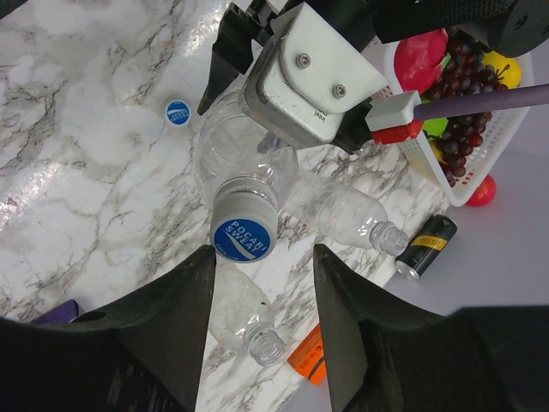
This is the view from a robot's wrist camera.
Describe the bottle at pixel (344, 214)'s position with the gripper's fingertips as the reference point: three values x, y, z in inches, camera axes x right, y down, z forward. (3.1, -0.5, 8.3)
